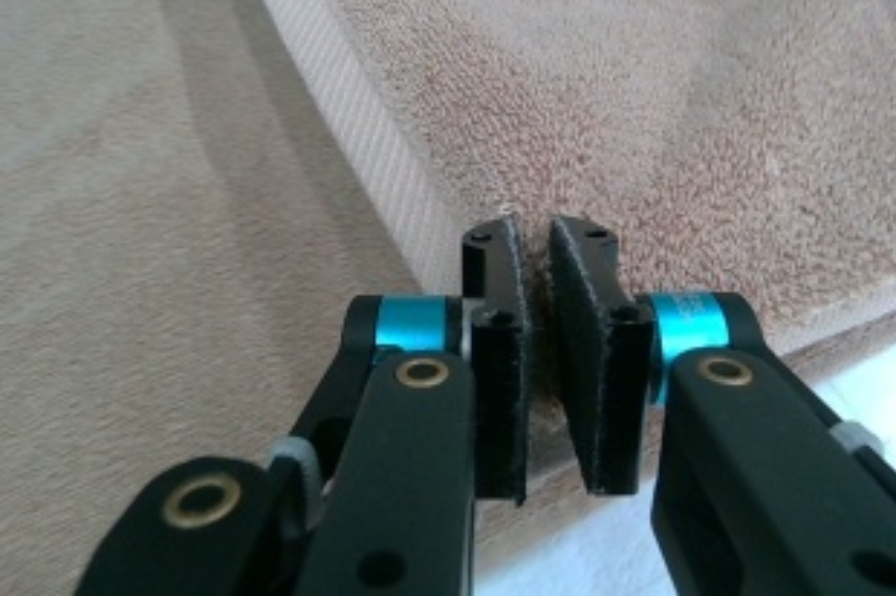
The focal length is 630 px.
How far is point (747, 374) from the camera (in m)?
0.07
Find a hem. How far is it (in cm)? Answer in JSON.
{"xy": [333, 88], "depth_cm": 18.1}
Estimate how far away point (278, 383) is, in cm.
17.3
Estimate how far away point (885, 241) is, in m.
0.16
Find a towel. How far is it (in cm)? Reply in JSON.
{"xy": [750, 88], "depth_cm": 18.4}
